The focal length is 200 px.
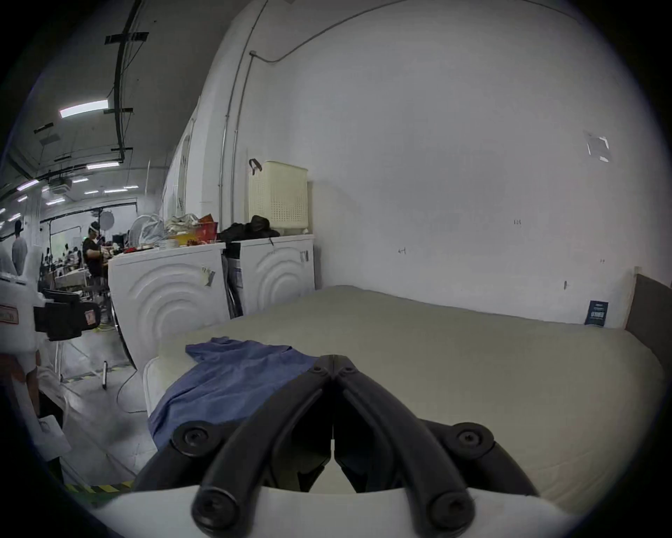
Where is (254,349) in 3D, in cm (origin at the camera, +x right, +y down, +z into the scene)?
(-25.8, 25.2, 56.2)

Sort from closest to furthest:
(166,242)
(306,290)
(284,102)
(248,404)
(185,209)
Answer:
(248,404) → (166,242) → (306,290) → (284,102) → (185,209)

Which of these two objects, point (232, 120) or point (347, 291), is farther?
point (232, 120)

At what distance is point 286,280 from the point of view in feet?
3.883

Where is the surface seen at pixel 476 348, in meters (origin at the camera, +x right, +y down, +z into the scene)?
(0.473, 0.266, 0.526)

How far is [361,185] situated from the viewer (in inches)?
46.88

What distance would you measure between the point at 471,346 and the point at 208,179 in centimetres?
212.4

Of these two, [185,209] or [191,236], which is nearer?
[191,236]

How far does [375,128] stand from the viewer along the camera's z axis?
1.050 meters

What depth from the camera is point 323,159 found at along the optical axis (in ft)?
4.385

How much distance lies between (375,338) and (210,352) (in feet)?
1.799

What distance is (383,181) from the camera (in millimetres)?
1100

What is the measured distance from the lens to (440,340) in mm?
611

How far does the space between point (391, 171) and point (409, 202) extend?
0.740ft

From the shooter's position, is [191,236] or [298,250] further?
[298,250]

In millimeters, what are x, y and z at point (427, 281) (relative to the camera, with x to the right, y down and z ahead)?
(510, 68, 1037)

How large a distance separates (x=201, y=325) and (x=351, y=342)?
2.262ft

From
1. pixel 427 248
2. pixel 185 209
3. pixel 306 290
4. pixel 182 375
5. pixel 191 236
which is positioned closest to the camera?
pixel 182 375

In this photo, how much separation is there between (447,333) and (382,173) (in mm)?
941

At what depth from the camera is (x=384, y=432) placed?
50 millimetres

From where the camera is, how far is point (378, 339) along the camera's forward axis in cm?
65.4

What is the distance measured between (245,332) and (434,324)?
2.500ft

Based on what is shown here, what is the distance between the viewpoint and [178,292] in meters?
0.674
